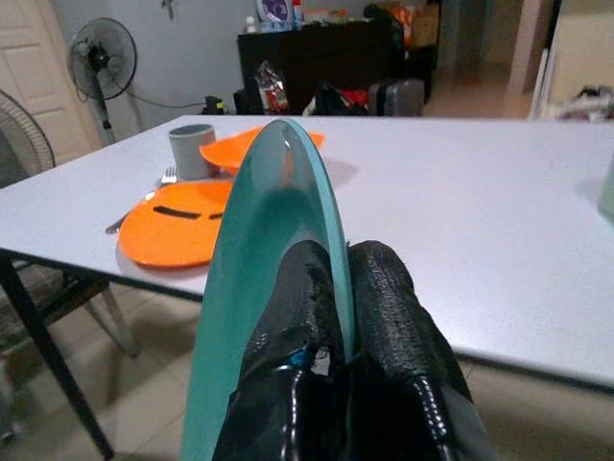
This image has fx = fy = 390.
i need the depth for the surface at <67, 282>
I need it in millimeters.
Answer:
Roughly 918 mm
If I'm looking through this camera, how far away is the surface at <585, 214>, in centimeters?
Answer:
Roughly 45.9 cm
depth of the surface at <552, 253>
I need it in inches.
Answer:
Roughly 15.8 in
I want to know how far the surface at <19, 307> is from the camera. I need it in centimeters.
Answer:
Roughly 73.7 cm
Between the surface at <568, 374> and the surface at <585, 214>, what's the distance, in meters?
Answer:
Roughly 0.264 m
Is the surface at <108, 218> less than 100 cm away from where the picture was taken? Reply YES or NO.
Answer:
YES
